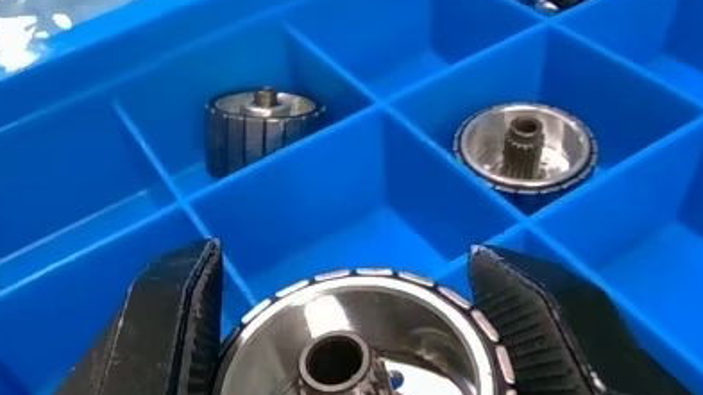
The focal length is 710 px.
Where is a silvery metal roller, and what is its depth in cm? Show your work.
Location: (253, 124)
Endpoints: (207, 144), (303, 96)
Size in the image = sqrt((303 - 207)^2 + (144 - 96)^2) = 107 px
True size ≈ 3.0 cm
Depth = focal length * true size / size in the image = 710 * 3.0 / 107 = 19.9 cm
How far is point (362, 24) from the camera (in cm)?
21.3
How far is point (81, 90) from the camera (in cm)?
18.0
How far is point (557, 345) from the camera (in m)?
0.07
